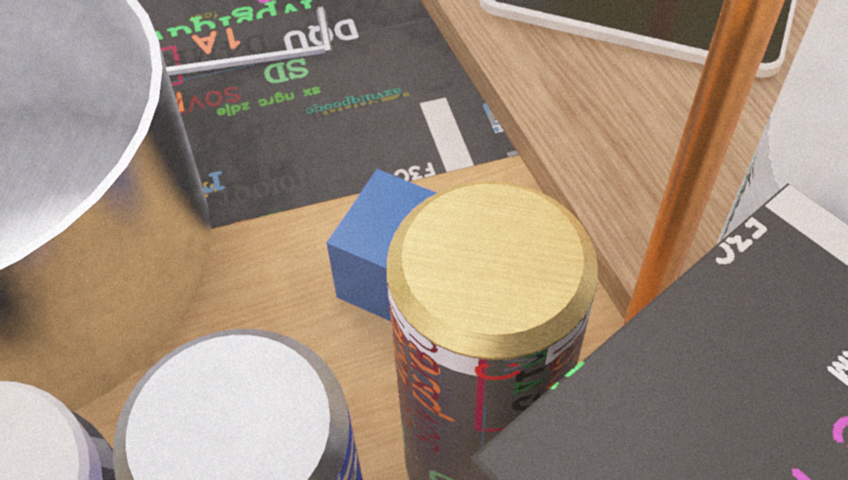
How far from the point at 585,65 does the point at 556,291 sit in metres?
0.230

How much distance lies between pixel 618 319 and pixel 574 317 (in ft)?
0.512

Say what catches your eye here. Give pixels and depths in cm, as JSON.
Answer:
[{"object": "can", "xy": [482, 316], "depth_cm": 22.0}]

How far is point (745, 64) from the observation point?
0.235m

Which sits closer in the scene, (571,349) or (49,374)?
(571,349)

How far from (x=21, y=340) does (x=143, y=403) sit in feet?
0.393

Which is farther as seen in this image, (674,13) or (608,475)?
(674,13)

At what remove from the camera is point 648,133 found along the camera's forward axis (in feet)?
1.328

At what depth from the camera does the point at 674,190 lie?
28.2cm

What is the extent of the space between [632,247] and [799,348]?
0.660 feet

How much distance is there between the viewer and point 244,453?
0.201m

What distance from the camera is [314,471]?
7.84 inches

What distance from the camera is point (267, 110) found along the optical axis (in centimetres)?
44.1

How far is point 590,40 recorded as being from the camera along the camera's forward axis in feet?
1.439

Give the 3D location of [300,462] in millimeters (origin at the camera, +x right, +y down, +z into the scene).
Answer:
(-27, 48, 200)

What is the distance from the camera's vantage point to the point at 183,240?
0.357 metres

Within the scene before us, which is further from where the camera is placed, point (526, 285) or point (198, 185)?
point (198, 185)

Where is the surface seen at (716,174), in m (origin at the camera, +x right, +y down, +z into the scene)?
(0.086, -0.019, 0.274)
